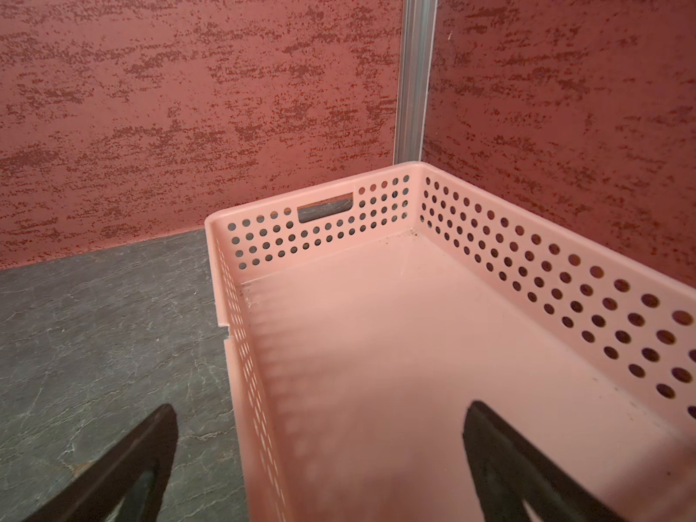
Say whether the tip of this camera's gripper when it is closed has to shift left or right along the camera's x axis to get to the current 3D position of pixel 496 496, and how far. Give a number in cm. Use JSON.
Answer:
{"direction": "right", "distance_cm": 5.1}

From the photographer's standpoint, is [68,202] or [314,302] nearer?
[314,302]

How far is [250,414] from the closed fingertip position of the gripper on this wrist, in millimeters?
54

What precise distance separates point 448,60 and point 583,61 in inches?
6.81

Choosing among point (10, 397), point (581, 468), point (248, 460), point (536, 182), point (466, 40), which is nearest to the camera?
point (248, 460)

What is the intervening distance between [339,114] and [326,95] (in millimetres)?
33

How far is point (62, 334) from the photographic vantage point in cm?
26.6

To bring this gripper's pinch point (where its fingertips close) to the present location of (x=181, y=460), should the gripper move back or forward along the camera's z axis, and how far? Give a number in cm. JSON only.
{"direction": "forward", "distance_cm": 9.1}

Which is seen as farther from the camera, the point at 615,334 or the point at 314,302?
the point at 314,302

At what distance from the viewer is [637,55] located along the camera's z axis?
0.225m

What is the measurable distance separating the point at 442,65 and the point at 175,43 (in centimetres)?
33.9

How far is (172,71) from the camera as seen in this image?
0.336 m

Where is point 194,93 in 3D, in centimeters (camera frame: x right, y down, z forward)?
(-20.0, -20.3, 35.6)

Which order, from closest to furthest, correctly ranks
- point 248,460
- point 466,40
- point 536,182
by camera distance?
point 248,460 < point 536,182 < point 466,40

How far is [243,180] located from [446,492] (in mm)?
415

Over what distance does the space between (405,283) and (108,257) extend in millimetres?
393

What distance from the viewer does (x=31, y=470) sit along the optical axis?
17.7 cm

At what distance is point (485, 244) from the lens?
1.011ft

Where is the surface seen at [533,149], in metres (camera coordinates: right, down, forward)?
(0.181, -0.103, 0.311)

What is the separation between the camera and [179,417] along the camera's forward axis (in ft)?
0.678

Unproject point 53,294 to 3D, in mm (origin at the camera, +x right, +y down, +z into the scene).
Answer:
(-352, 38, 311)

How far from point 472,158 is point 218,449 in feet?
1.293

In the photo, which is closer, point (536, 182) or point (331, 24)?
point (536, 182)

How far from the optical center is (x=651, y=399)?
0.213 m

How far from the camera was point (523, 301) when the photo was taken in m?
0.278

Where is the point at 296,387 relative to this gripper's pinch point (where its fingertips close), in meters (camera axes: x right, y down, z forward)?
(-0.031, 0.041, 0.128)

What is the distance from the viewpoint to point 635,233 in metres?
0.251
